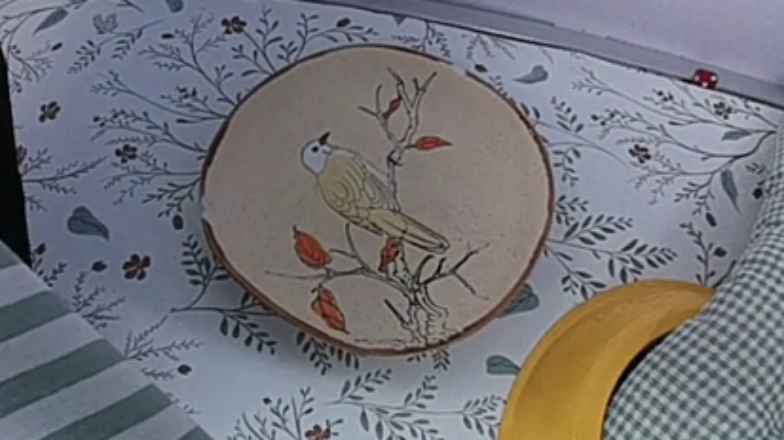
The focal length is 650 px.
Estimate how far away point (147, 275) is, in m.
0.365
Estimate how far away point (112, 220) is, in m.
0.385
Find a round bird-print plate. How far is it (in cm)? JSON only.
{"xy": [378, 186], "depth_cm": 37.5}
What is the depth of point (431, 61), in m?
0.405
